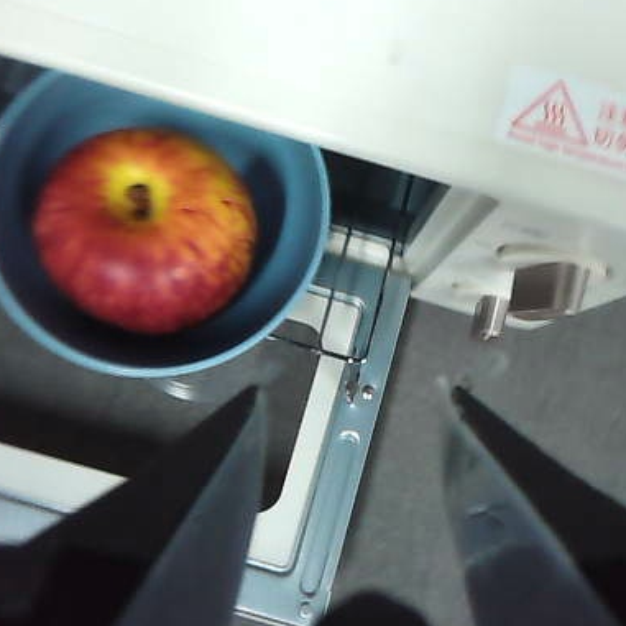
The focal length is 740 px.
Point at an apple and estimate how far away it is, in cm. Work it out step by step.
Location: (145, 232)
Edge pixels: (56, 169), (238, 290)
Size in the image = √((238 − 56)² + (290 − 169)²) = 219 px
True size ≈ 7.3 cm
Depth = focal length × true size ÷ size in the image = 740 × 7.3 ÷ 219 = 24.7 cm
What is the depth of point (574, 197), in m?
0.198
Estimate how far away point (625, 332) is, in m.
0.404
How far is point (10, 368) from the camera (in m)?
0.370
